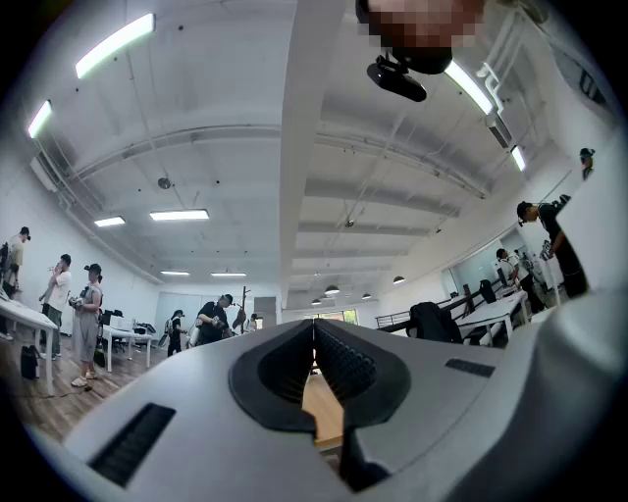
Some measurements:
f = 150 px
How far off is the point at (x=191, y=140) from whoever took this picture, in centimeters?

roughly 144.9 centimeters

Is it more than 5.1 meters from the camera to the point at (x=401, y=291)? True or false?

true

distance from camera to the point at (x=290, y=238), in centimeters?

roughly 181.2 centimeters

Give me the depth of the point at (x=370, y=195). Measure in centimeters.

roughly 317.8 centimeters

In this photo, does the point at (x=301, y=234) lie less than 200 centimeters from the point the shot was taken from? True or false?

false

